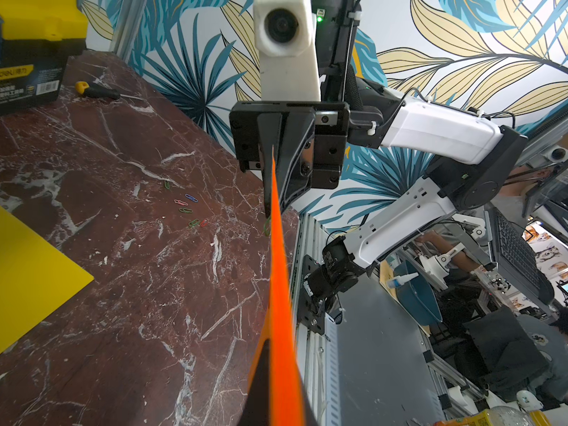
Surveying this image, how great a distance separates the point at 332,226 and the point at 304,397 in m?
0.821

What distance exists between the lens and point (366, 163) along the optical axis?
2.445ft

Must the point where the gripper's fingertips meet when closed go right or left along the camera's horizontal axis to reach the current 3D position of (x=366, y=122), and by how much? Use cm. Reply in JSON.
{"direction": "right", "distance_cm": 9.6}

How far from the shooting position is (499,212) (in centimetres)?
67.9

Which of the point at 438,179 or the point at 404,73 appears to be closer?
the point at 438,179

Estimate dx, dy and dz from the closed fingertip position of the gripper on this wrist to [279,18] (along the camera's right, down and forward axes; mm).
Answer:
(1, -160, 49)

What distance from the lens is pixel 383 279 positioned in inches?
35.80

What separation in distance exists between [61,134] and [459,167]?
2.190 ft

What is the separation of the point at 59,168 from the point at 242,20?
53.9cm

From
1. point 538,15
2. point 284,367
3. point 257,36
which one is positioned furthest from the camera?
point 538,15

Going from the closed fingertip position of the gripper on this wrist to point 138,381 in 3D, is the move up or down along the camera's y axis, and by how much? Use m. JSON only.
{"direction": "down", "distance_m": 0.132}

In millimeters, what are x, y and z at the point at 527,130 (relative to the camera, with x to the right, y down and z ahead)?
(640, -204, 648)

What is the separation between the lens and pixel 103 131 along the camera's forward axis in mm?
459

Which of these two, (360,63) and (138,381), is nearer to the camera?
(138,381)

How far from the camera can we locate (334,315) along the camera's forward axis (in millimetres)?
582

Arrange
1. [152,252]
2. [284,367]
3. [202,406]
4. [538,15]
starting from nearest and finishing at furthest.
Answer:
[284,367] → [202,406] → [152,252] → [538,15]

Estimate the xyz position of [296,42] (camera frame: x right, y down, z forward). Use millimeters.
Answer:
(8, -103, 154)

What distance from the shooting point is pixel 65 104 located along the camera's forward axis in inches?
17.14

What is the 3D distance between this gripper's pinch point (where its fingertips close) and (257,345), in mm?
349

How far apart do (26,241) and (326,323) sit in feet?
1.743

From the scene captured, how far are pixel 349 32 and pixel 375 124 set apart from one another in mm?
91

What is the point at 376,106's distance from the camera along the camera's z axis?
27.8 centimetres

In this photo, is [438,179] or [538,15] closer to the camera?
[438,179]

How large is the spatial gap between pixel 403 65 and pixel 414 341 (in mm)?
763

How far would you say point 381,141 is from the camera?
0.304 meters

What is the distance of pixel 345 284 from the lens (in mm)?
500

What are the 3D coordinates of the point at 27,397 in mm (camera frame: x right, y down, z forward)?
(-235, 158, 210)
